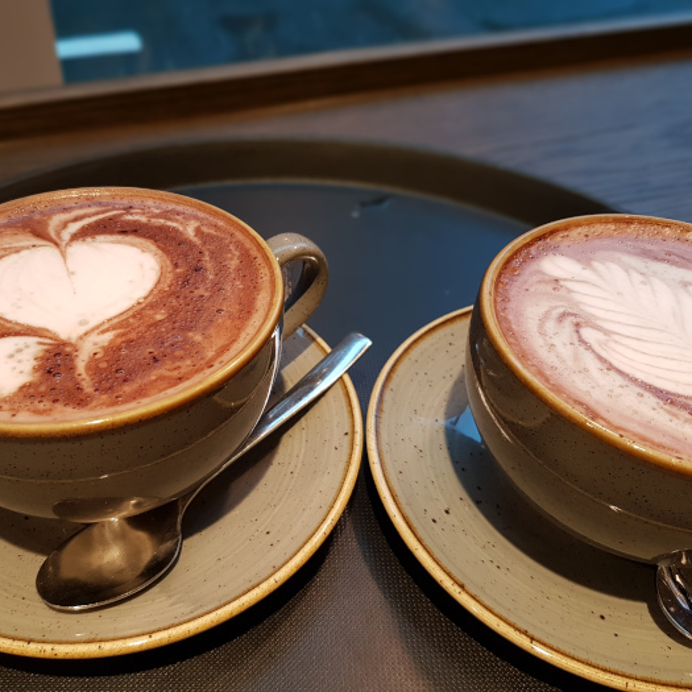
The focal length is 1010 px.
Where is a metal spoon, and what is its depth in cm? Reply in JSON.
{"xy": [160, 529], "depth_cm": 29.7}
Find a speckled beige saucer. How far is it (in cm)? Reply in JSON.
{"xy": [7, 547], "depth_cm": 29.3}
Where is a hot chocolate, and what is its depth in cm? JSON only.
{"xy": [74, 303], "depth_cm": 29.5}
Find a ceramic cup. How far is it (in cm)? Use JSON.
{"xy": [157, 280], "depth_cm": 30.4}
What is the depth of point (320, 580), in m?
0.30
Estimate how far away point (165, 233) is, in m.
0.32
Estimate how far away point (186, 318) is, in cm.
28.9
